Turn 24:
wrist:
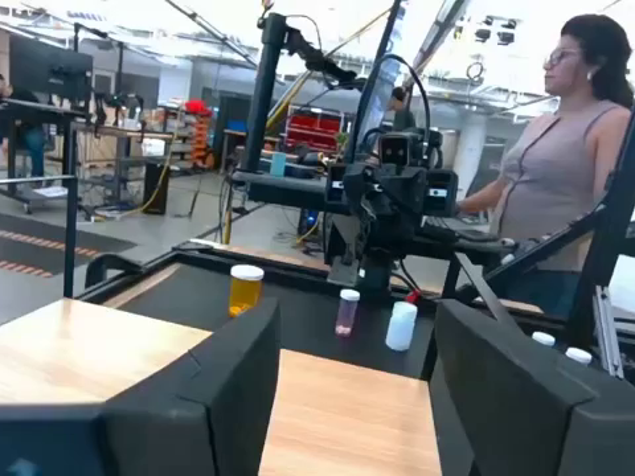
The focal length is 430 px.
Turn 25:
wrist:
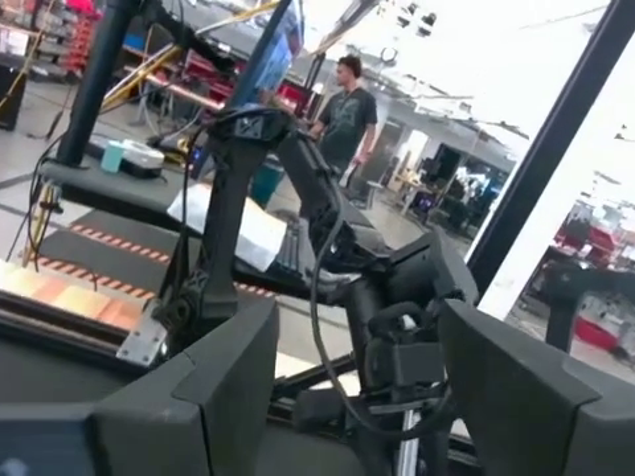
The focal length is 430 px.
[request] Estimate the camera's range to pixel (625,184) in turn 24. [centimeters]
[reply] 65.6 centimetres.
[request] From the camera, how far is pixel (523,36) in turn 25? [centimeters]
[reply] Close to 453.8 centimetres.
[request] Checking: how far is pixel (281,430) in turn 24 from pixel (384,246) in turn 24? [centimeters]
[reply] Around 44.3 centimetres, point to point.
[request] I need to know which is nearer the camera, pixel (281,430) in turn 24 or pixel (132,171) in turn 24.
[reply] Pixel (281,430) in turn 24, I think.
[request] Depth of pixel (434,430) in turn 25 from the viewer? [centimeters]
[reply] About 38.2 centimetres from the camera.
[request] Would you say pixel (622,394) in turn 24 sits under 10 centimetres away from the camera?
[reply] yes
